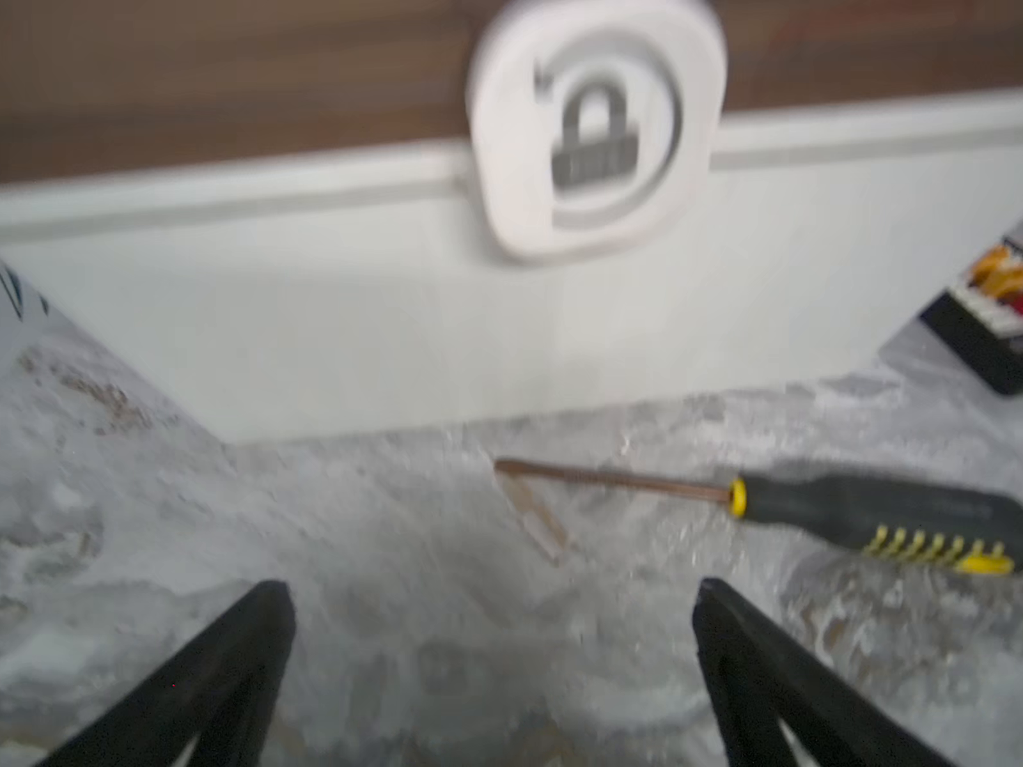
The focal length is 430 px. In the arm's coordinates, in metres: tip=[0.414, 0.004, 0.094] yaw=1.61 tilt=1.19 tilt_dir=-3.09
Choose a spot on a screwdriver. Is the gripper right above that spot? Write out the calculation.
Screwdriver: pixel (885, 526)
Where the gripper would land: (502, 673)
Offset right in the image: about 0.138 m
Offset up in the image: about 0.036 m
Image right, in the arm's axes = (cos(yaw), sin(yaw)) = (cos(1.61), sin(1.61)) = (-0.039, 0.999)
Image up, in the arm's axes = (-sin(yaw), cos(yaw)) = (-0.999, -0.039)
Move = offset right * image right + offset up * image up = 0.138 * (-0.039, 0.999) + 0.036 * (-0.999, -0.039) = (-0.041, 0.136) m
Goal = tip + move = (0.414, 0.004) + (-0.041, 0.136) = (0.373, 0.140) m
Length of the move = sqrt((-0.041)^2 + 0.136^2) = 0.142 m
Lined up (within 0.02 m)? 0.142 >= 0.02, so no
